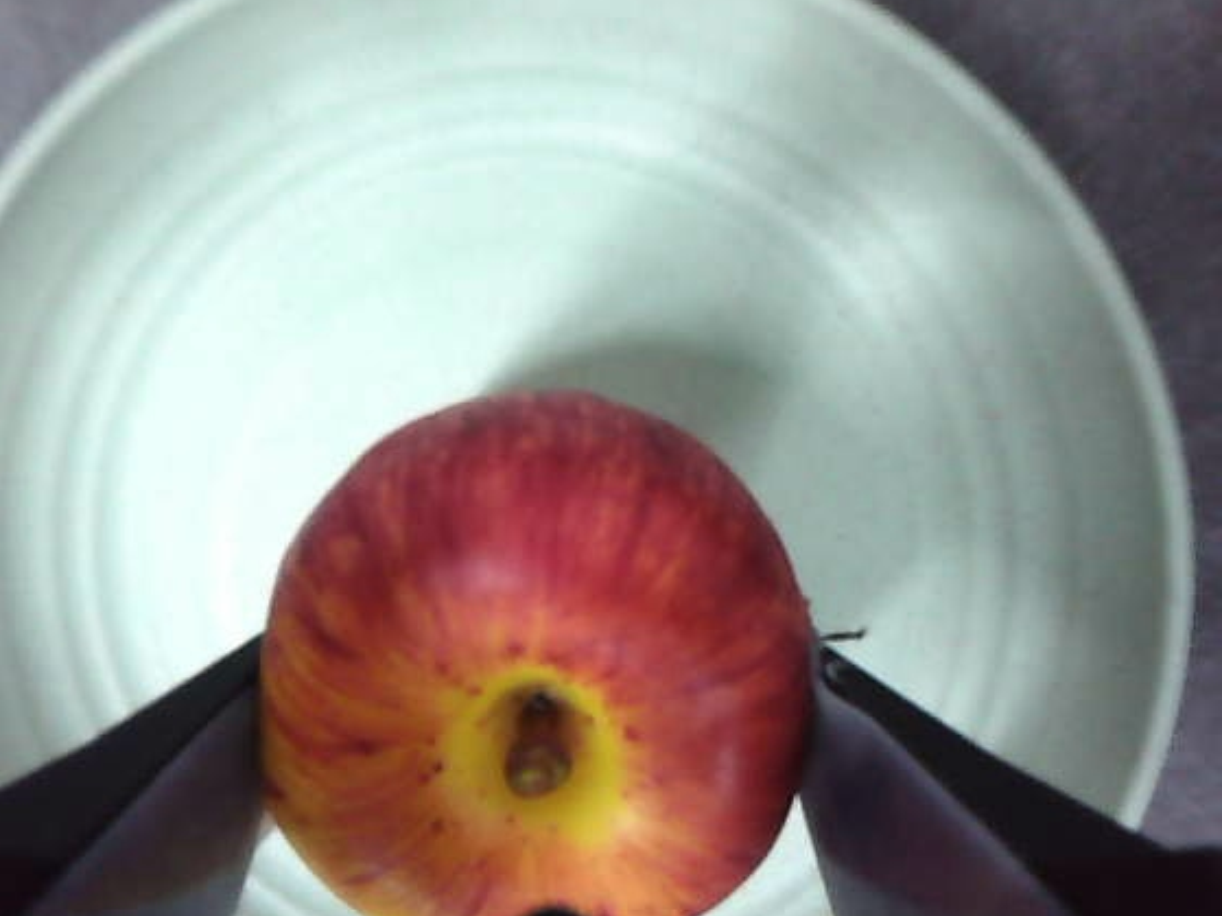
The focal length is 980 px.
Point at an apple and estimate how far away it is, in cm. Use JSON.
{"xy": [534, 672], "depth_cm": 10.5}
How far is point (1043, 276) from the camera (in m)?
0.142
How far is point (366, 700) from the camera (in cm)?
10.5
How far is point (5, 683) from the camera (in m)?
0.167
